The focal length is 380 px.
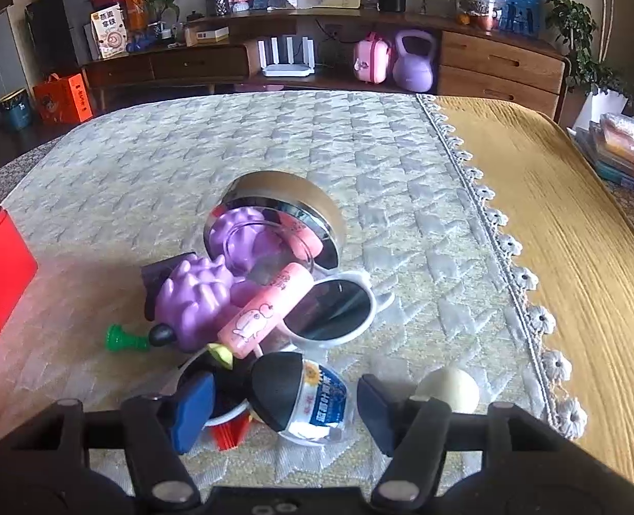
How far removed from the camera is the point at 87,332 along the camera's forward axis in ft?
0.681

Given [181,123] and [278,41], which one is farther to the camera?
[278,41]

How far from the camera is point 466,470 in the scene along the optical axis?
0.474 ft

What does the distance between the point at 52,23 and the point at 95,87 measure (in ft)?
1.897

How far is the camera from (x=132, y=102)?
197.3cm

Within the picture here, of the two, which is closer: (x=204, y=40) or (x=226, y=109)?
(x=226, y=109)

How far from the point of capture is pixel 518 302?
22.1cm

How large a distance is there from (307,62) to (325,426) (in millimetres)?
1777

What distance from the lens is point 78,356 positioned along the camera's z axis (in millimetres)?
194

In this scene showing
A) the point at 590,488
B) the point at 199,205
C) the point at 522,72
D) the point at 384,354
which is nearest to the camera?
the point at 590,488

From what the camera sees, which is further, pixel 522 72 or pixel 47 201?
pixel 522 72

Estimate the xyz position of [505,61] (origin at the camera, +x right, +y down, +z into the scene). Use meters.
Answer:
(0.727, -0.758, 1.200)

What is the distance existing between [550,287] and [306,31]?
1771 millimetres

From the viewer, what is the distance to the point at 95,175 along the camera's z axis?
1.199 feet

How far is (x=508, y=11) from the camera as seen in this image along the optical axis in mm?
1264

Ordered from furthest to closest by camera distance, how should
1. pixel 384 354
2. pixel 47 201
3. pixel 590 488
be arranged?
pixel 47 201, pixel 384 354, pixel 590 488

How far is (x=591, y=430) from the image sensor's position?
153mm

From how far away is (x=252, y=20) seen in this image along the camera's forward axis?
1.552 m

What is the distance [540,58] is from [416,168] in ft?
4.240

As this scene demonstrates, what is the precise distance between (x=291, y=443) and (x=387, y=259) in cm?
13.7

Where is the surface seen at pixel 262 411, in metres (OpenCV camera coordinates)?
(-0.021, 0.060, 0.142)

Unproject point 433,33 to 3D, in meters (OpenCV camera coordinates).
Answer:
(0.468, -0.888, 1.279)

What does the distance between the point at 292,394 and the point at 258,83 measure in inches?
69.33
